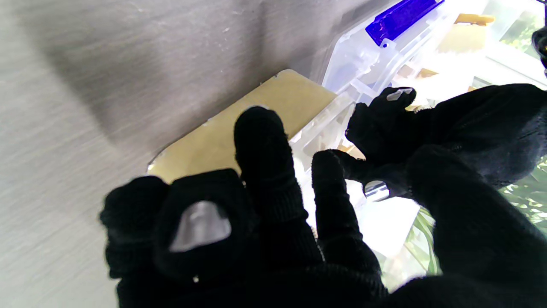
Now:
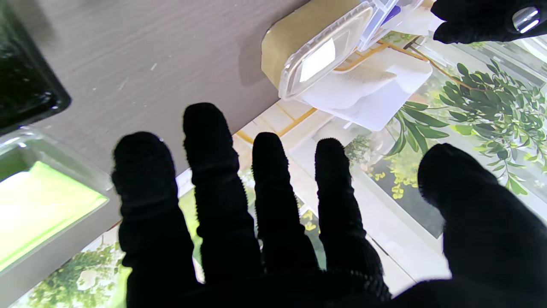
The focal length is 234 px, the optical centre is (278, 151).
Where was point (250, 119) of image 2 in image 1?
hidden
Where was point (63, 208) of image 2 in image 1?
out of view
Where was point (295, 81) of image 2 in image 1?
hidden
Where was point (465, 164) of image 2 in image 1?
on the gripper
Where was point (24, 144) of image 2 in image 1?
out of view
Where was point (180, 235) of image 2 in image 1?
on the gripper
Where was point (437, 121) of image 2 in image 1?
hidden
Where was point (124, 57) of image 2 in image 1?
out of view
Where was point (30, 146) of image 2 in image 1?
out of view
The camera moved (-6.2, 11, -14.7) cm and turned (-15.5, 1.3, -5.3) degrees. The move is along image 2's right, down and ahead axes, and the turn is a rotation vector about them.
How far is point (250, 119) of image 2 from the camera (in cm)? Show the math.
In image 1: hidden, so can't triangulate
Depth by eye ≈ 51.4 cm
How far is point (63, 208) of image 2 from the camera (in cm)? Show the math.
In image 1: out of view, so can't triangulate
Depth by eye ≈ 23.0 cm
